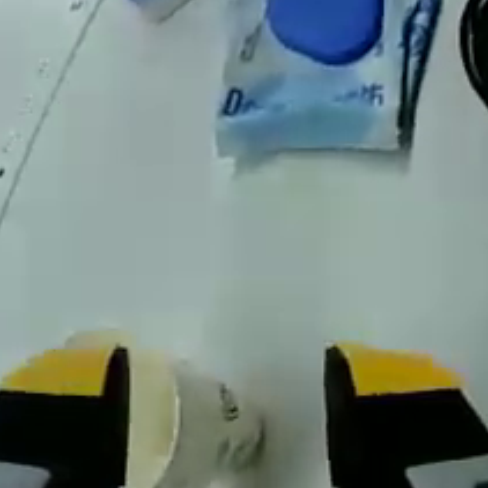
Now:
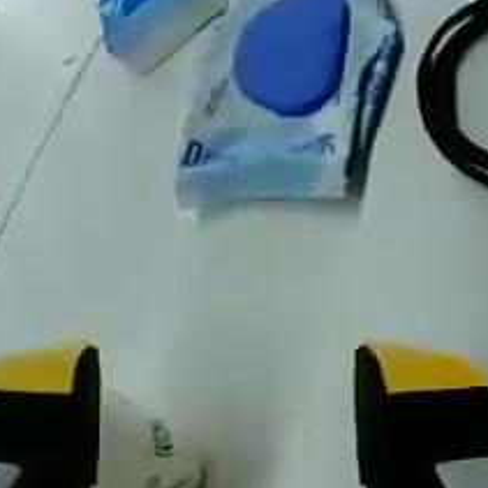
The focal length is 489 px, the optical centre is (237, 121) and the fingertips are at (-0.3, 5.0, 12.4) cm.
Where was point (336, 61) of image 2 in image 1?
[375, 10]
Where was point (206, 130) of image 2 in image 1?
[245, 77]
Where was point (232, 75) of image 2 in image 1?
[266, 21]
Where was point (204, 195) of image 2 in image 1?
[247, 144]
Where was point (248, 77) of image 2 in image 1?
[283, 23]
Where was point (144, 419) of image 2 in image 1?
[211, 383]
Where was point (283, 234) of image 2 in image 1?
[329, 186]
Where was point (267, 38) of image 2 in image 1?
out of view
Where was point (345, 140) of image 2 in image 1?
[394, 91]
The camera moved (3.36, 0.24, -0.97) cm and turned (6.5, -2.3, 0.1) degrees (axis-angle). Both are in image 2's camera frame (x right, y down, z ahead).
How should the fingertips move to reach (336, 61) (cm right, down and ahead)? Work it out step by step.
Same point in image 1: (375, 10)
Lens distortion: too large to triangulate
Estimated depth ≈ 29.4 cm
Right of the camera ≈ 6.1 cm
Down from the camera ≈ -3.7 cm
From the fingertips = (right, down, depth) - fingertips = (6.1, -3.7, 29.4) - (-0.3, 5.0, 12.4) = (6.4, -8.7, 17.0) cm
Would closing now pinch that exact spot? no
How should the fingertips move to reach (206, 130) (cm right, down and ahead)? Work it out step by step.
Same point in image 1: (245, 77)
Lens distortion: small
Corrected for the turn = (245, 77) rotated by (-6.5, 2.3, -0.1) degrees = (265, 133)
Disparity in x = 265 - 206 = 59 px
Pixels from centre = 265 - 237 = 28 px
Depth = (focal length × move right - pixels from centre × move ahead) / disparity = (489 × 3.36 - 28 × (-0.97)) / 59 = (1643.04 - (-27.16)) / 59 = 1670.2 / 59 = 28.3 cm
Right of the camera = (x - centre x) × depth / focal length = (206 - 237) × 28.3 / 489 = -1.8 cm
Down from the camera = (y - centre y) × depth / focal length = (130 - 121) × 28.3 / 489 = 0.5 cm
From the fingertips = (right, down, depth) - fingertips = (-1.8, 0.5, 28.3) - (-0.3, 5.0, 12.4) = (-1.5, -4.5, 15.9) cm
Would closing now pinch that exact spot? no
